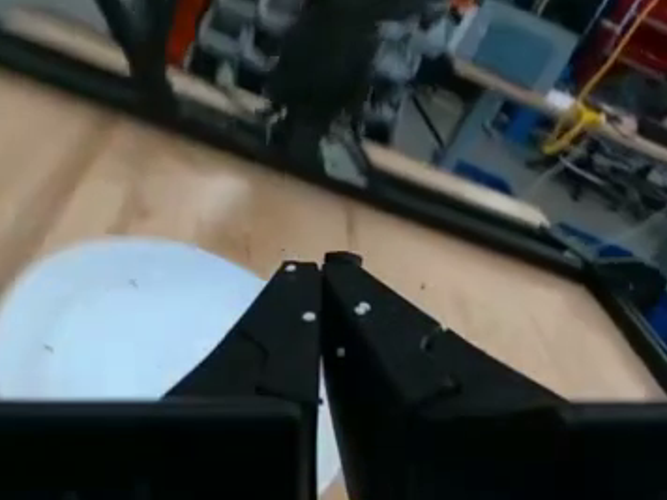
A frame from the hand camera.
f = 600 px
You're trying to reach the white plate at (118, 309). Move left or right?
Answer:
left
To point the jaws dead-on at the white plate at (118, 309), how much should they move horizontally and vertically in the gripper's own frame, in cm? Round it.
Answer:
left: 9, down: 13
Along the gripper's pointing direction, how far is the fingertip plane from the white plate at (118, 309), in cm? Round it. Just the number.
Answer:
19
